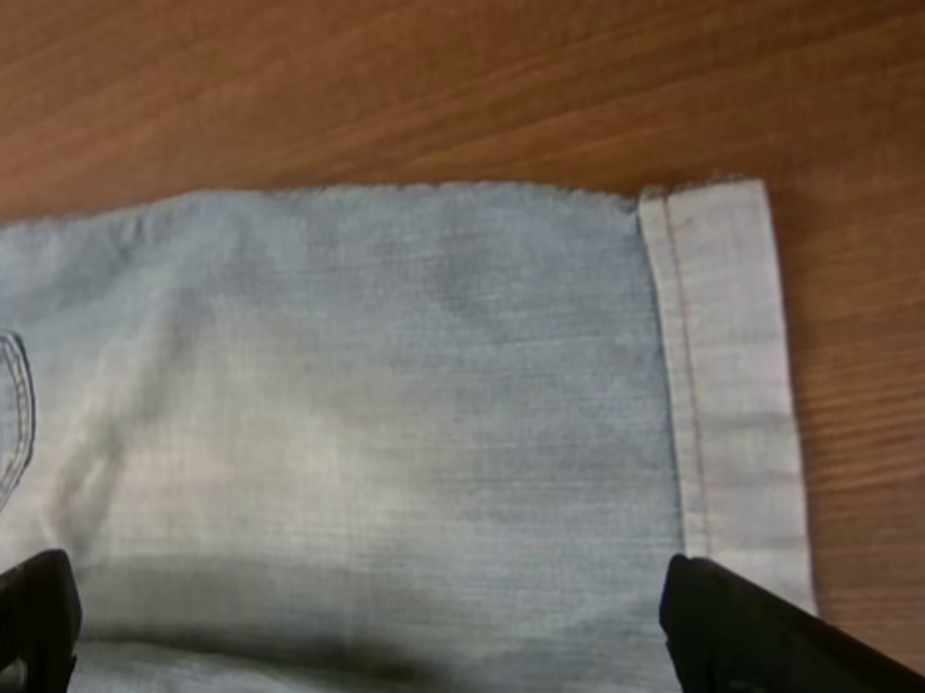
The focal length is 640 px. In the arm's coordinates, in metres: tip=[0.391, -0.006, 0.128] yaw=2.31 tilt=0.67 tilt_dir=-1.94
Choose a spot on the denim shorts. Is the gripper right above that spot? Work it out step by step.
Denim shorts: pixel (370, 414)
Spot straight below the gripper: (516, 508)
Gap right in the image: about -0.055 m
Gap up in the image: about 0.034 m
Image right, in the arm's axes = (cos(yaw), sin(yaw)) = (cos(2.31), sin(2.31)) = (-0.674, 0.739)
Image up, in the arm's axes = (-sin(yaw), cos(yaw)) = (-0.739, -0.674)
Move = gap right * image right + gap up * image up = -0.055 * (-0.674, 0.739) + 0.034 * (-0.739, -0.674) = (0.012, -0.064) m
New position = tip + move = (0.391, -0.006) + (0.012, -0.064) = (0.403, -0.070) m
Length of the move = sqrt(0.012^2 + (-0.064)^2) = 0.065 m
Lined up (within 0.02 m)? 0.065 >= 0.02, so no
